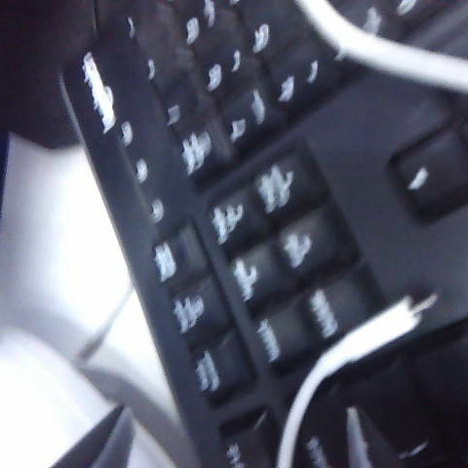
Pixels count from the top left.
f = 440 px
Query: gripper pushed 10 centimetres where it points... still short of the black keyboard located at (290, 187)?
Result: no
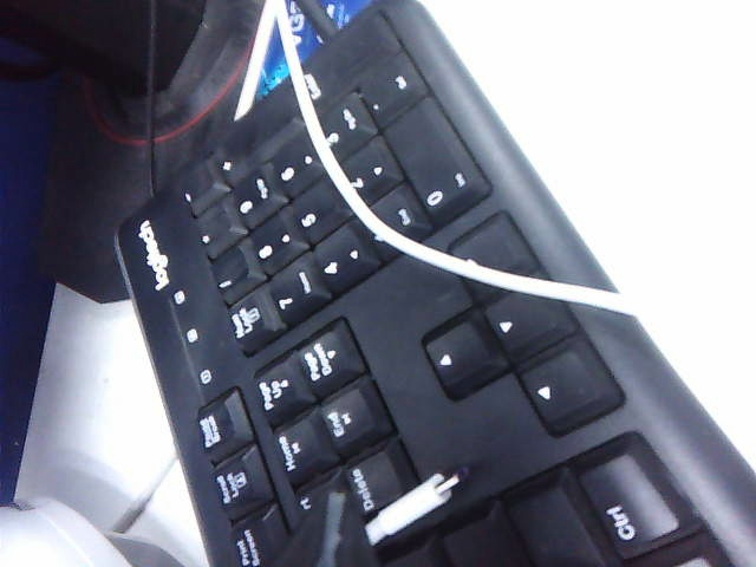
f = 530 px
Query: gripper pushed 10 centimetres where it points... still short of the black keyboard located at (326, 363)?
Result: no
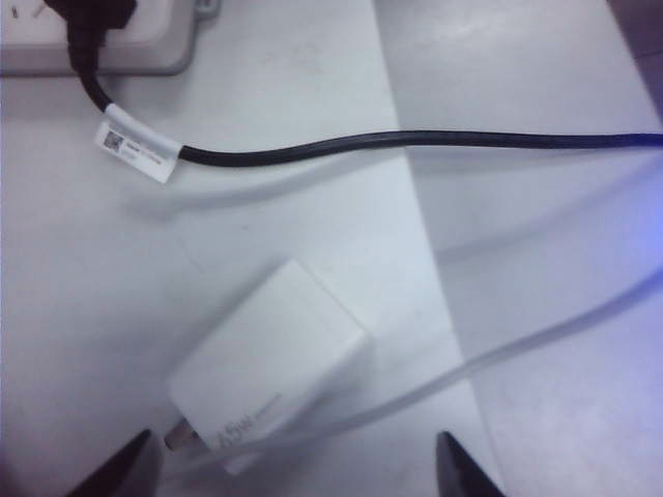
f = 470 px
Query: gripper pushed 8 centimetres where it points... still short of the white power strip located at (155, 46)?
Result: yes
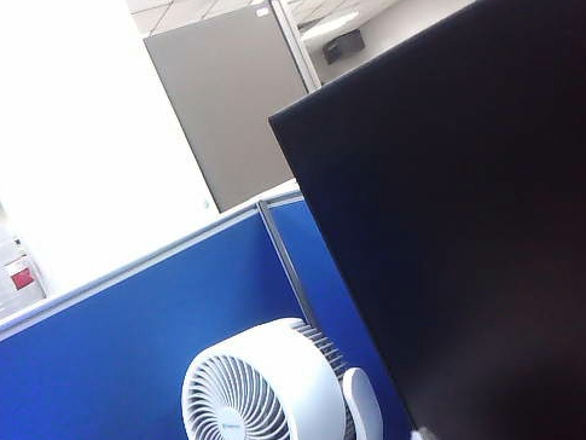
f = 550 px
Query: gripper pushed 13 centimetres where it points... still short of the monitor located at (459, 166)?
Result: yes
